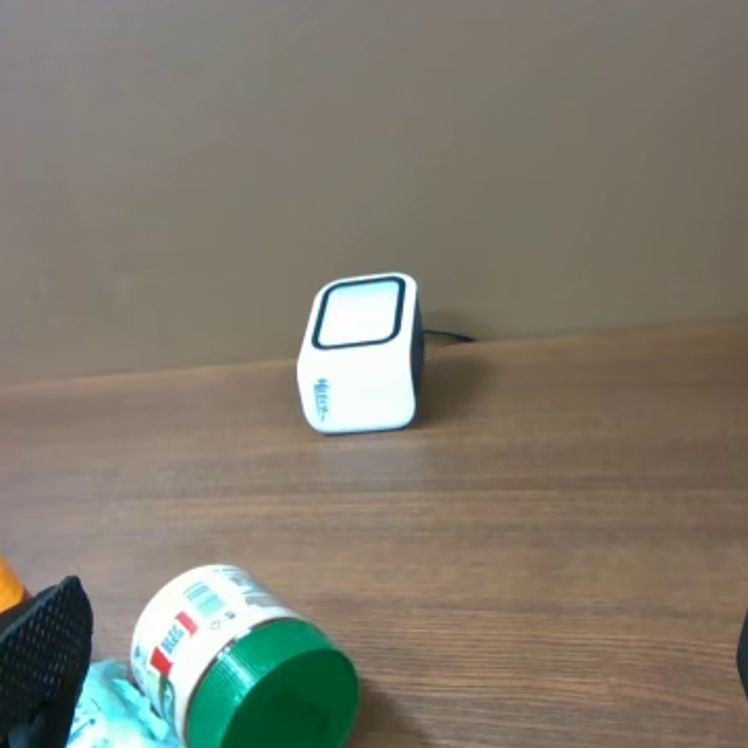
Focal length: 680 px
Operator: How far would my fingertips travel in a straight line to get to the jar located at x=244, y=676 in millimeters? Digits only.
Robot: 173
